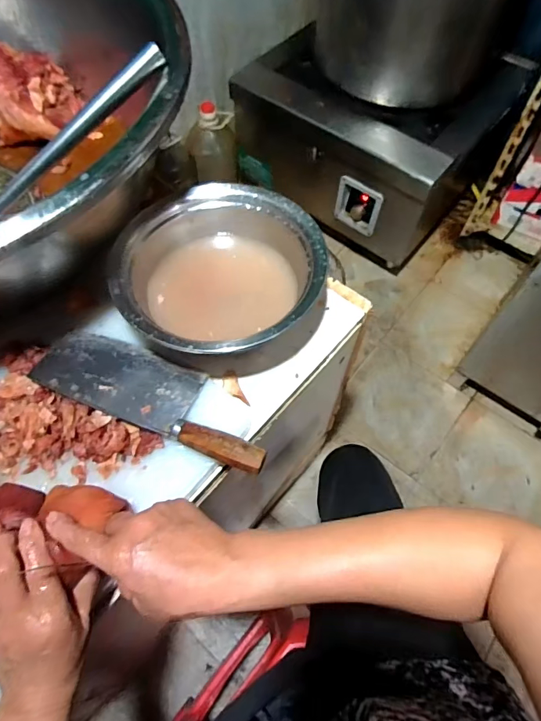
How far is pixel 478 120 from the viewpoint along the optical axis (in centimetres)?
120.3

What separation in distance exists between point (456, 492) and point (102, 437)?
98.6 cm

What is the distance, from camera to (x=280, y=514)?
1.136 meters

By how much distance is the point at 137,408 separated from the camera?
0.490 m

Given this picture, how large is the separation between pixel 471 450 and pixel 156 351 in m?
0.979

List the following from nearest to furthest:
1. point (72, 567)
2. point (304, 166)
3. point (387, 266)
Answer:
point (72, 567)
point (304, 166)
point (387, 266)

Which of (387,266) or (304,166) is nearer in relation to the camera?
(304,166)

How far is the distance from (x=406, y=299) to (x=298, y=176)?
521 millimetres

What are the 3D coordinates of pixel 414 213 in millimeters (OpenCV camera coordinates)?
(381, -392, 1173)

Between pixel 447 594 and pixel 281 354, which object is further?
pixel 281 354

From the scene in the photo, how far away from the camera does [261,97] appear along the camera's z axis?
3.997 ft

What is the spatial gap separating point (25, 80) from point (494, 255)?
1431 millimetres

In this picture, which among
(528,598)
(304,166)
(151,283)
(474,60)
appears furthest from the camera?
(304,166)

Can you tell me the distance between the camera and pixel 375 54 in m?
1.077

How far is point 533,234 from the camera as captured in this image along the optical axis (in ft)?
4.485

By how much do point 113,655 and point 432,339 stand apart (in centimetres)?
113.0

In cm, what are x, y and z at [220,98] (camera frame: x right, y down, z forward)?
(-16.8, -88.0, 147.0)

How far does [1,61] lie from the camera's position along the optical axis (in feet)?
2.116

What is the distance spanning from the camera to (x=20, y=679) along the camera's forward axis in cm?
37.1

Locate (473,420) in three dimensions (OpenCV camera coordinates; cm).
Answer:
(56.2, 16.4, 123.0)

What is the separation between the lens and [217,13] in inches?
51.07

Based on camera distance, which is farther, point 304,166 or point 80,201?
point 304,166

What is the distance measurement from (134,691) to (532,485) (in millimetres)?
1068
